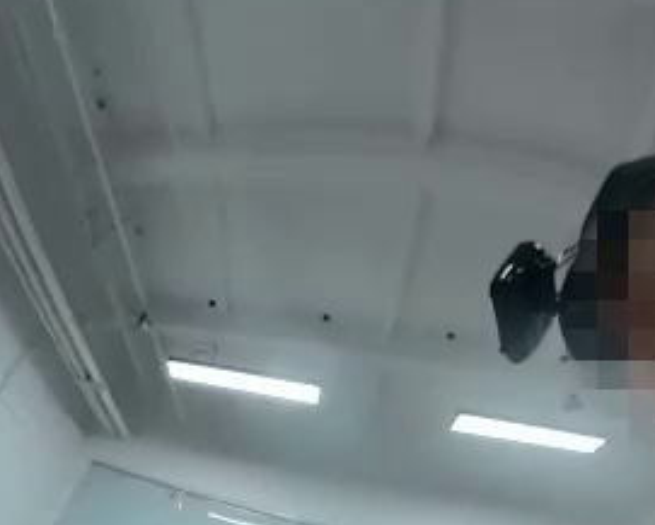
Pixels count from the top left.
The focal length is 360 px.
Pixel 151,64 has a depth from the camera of 2.43 metres.
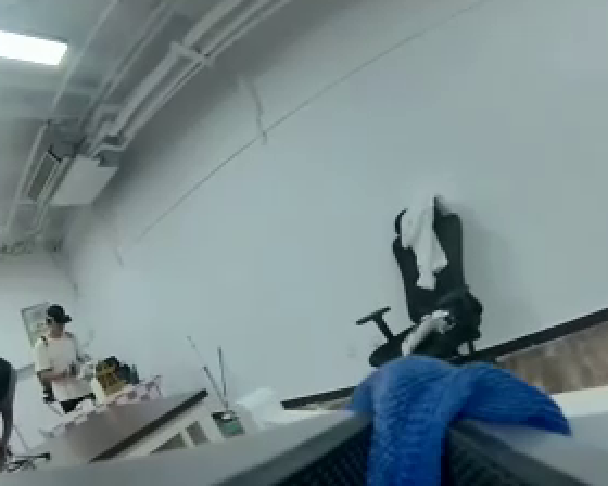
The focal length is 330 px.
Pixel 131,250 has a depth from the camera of 3.90 metres.
